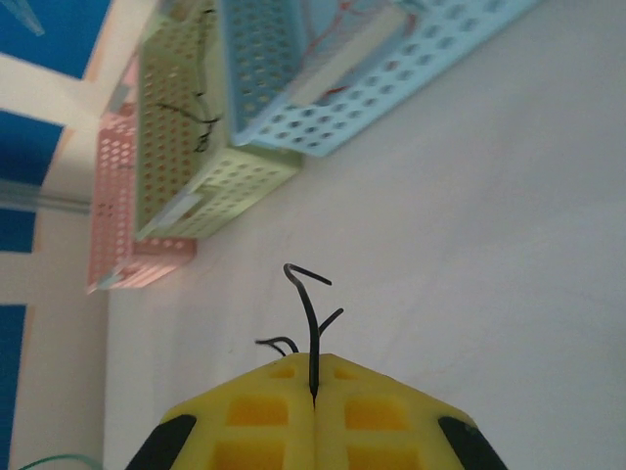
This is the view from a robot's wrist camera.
(1) quick q: the spot at pixel (78, 431) under 200 cm from the cam?
(A) No
(B) Yes
Solution: (B)
(2) what depth is the spot at pixel (298, 238) at
(A) 24.0 cm
(B) 33.7 cm
(C) 47.4 cm
(D) 17.0 cm
Solution: (B)
(3) Estimate the true distance between the spot at pixel (78, 431) and the spot at pixel (493, 178).
(A) 228.5 cm
(B) 88.5 cm
(C) 142.2 cm
(D) 367.2 cm
Solution: (B)
(4) does the spot at pixel (269, 435) exceed 3.6 cm in distance from the camera
(A) No
(B) Yes
Solution: (B)
(5) For this image, determine the depth of the spot at pixel (514, 245).
(A) 5.9 cm
(B) 3.2 cm
(C) 10.9 cm
(D) 20.1 cm
Solution: (D)
(6) Please tell me the depth of the spot at pixel (493, 178) as seen from the camera.
(A) 21.3 cm
(B) 10.5 cm
Solution: (A)
(7) How far is the spot at pixel (269, 435) located from the spot at pixel (514, 245)?
(A) 18.3 cm
(B) 3.8 cm
(C) 8.3 cm
(D) 40.1 cm
Solution: (A)
